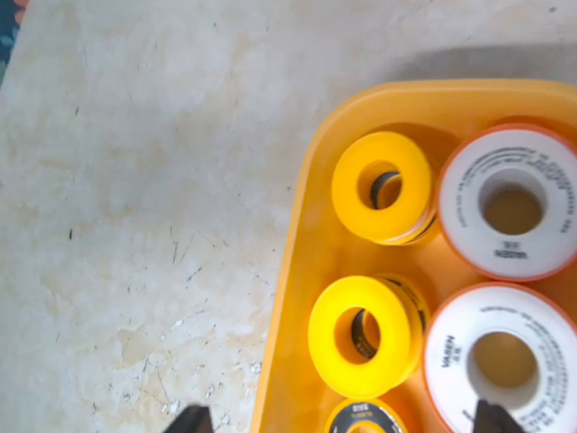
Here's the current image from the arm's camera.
**how wide would u say the yellow spool at (391,214) is
Give it in meters. Leave out the unit.**
0.055

